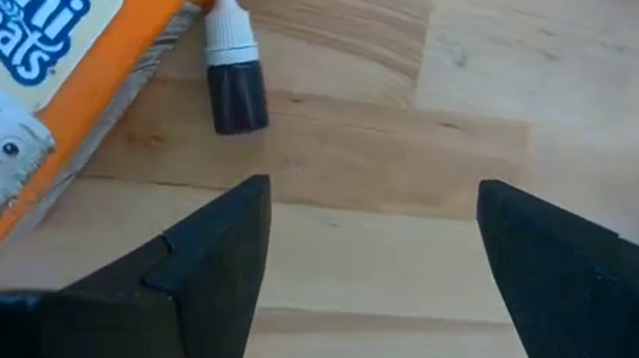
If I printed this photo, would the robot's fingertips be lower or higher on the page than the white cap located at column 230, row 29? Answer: Lower
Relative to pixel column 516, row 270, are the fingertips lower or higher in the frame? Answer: Higher
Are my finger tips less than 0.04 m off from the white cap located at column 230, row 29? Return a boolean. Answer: False
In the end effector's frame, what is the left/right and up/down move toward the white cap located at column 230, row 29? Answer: Left by 0.043 m, up by 0.030 m
